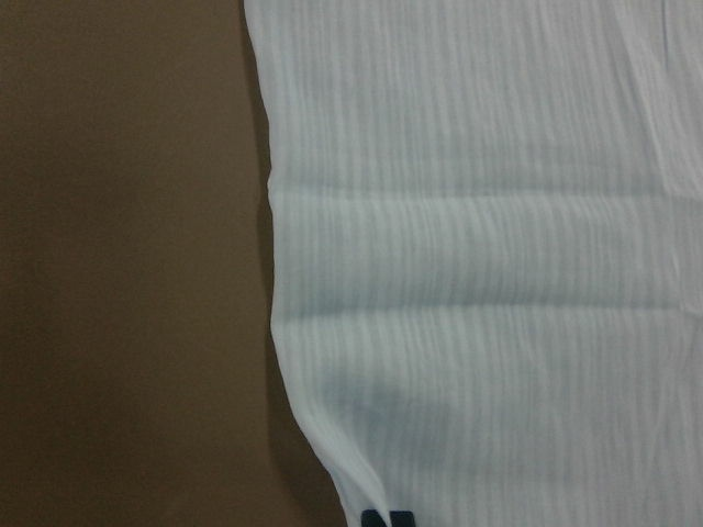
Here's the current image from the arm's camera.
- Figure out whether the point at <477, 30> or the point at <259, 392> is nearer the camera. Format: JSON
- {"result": "point at <259, 392>"}
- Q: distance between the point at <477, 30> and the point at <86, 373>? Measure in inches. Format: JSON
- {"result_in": 7.2}
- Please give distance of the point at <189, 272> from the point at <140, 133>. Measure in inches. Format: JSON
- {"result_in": 2.0}
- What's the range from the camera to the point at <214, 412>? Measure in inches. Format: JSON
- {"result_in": 6.4}
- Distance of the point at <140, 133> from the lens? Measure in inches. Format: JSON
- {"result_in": 6.9}
